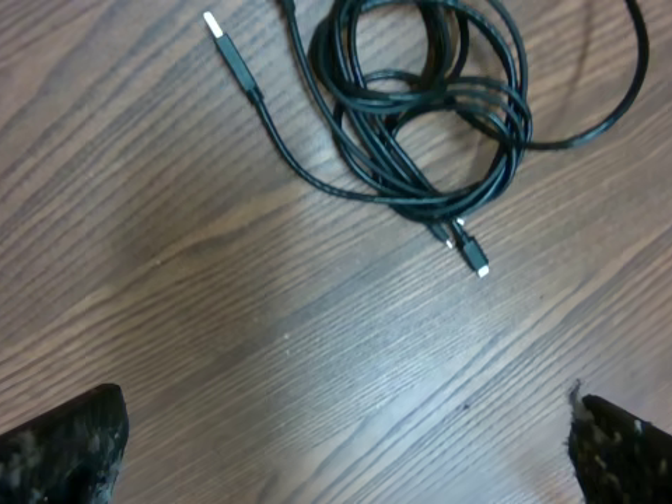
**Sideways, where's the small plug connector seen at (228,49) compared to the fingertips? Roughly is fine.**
6 cm to the left

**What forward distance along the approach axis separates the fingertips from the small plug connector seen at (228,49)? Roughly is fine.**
about 18 cm

